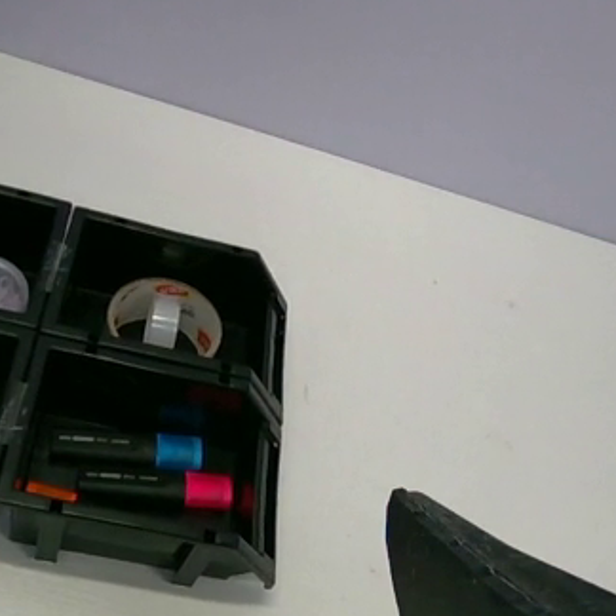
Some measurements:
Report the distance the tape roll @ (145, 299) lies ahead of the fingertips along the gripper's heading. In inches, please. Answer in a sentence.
That'd be 13.8 inches.
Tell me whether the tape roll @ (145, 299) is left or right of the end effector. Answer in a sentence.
It's left for the tape roll @ (145, 299).
